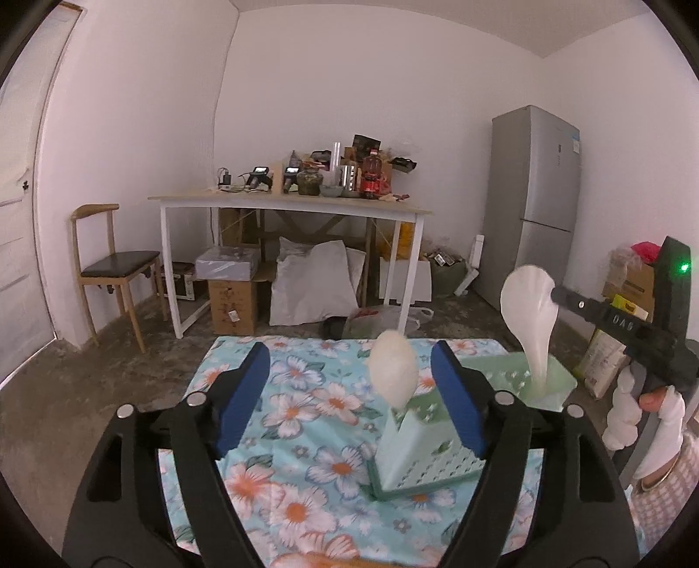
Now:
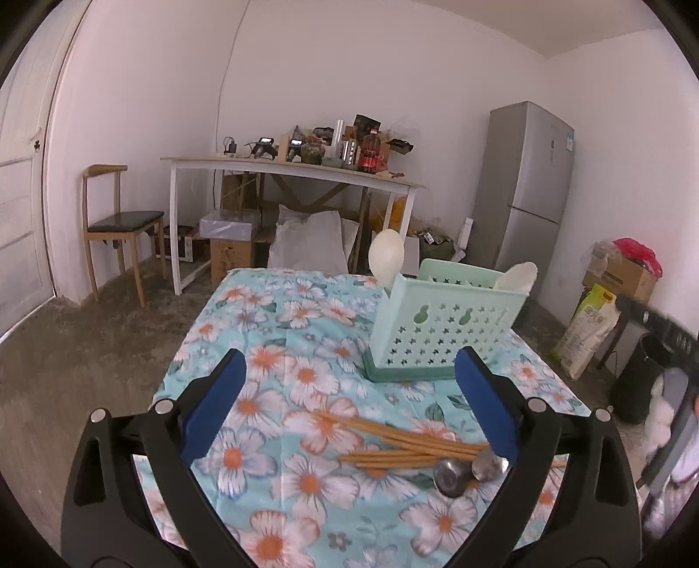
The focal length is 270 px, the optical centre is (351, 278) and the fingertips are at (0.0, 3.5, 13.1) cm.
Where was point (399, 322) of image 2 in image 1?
[412, 458]
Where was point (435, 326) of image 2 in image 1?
[459, 451]
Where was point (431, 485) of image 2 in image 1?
out of view
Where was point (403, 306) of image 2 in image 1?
[417, 447]
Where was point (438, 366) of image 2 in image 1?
[461, 474]
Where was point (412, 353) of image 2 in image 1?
[428, 474]
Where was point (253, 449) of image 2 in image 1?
out of view
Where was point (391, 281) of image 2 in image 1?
[400, 406]
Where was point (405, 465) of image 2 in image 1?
out of view
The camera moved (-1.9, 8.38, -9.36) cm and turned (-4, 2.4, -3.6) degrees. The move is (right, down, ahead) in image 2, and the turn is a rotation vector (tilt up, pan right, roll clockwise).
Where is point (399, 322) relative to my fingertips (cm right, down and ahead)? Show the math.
In image 1: (412, 458)
Lens distortion: too large to triangulate
Depth ≈ 27.3 cm
Right of the camera = (x - centre x) × depth / focal length = (399 - 351) × 27.3 / 270 = 4.9 cm
Down from the camera = (y - centre y) × depth / focal length = (322 - 278) × 27.3 / 270 = 4.4 cm
From the fingertips = (right, down, depth) - fingertips = (4.9, 4.4, 27.3) - (0.0, 3.5, 13.1) = (4.9, 0.9, 14.2) cm
Between the fingers? no
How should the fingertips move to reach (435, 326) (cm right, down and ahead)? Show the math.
In image 1: (459, 451)
Lens distortion: too large to triangulate
Depth ≈ 28.2 cm
Right of the camera ≈ 9.3 cm
Down from the camera ≈ 5.3 cm
From the fingertips = (right, down, depth) - fingertips = (9.3, 5.3, 28.2) - (0.0, 3.5, 13.1) = (9.3, 1.8, 15.1) cm
Between the fingers? no
